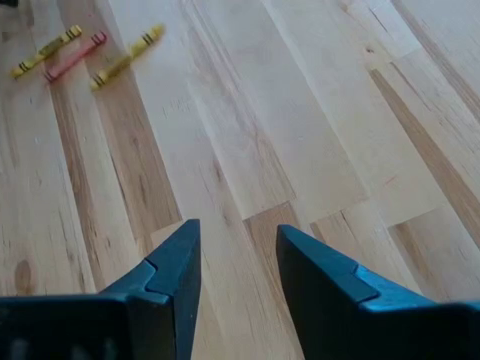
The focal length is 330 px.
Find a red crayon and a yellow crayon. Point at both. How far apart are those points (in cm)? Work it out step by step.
Red crayon: at (97, 40), depth ≈ 32.8 cm
Yellow crayon: at (73, 33), depth ≈ 33.9 cm
Offset in the image plane ≈ 3.2 cm
Depth offset = 33.9 − 32.8 = 1.1 cm
Total distance = √(offset in the image plane² + depth offset²) = √(3.2² + 1.1²) = 3.4 cm
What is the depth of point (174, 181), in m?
0.269
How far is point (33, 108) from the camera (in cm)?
32.6
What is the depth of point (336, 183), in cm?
23.7
